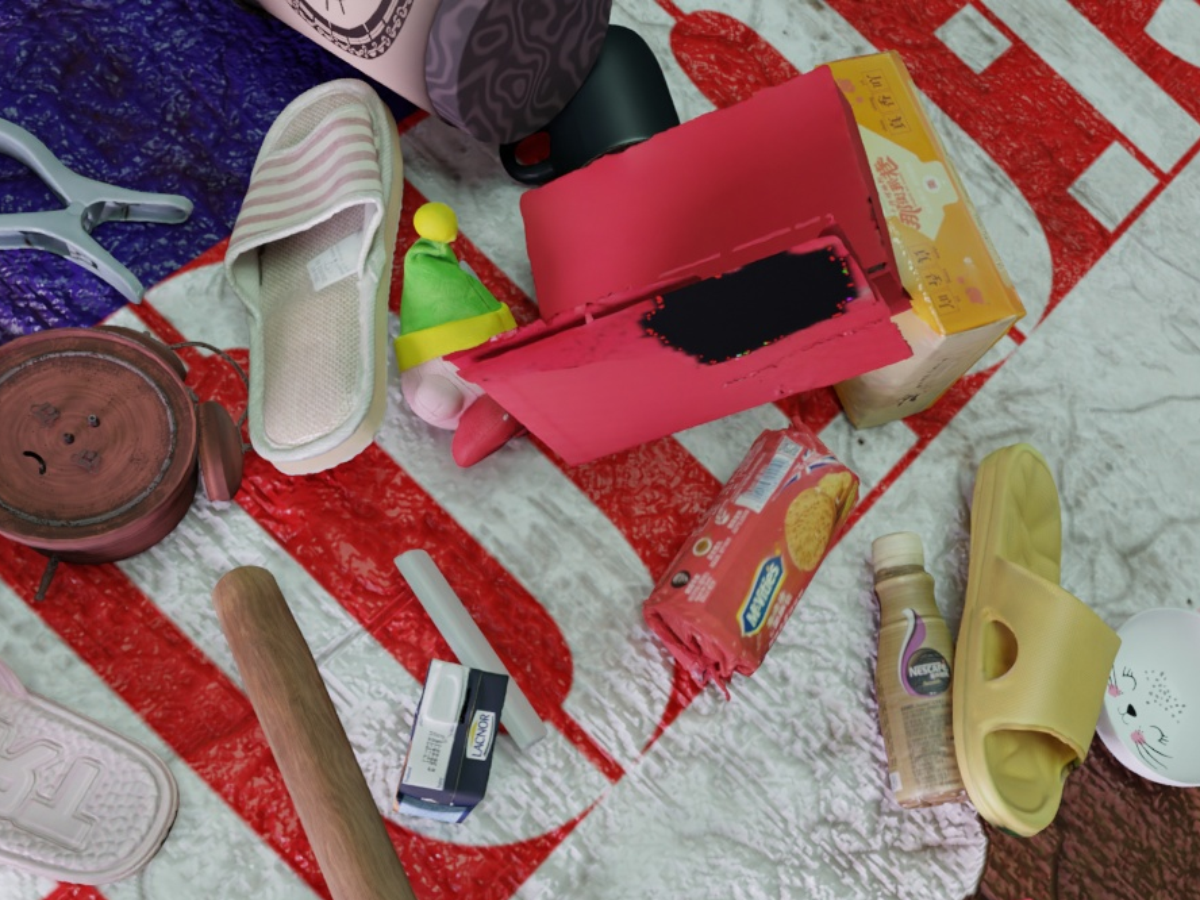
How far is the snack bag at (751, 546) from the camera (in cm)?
75.0
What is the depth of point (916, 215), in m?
0.76
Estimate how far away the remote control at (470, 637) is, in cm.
70.1
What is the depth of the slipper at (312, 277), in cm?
71.0
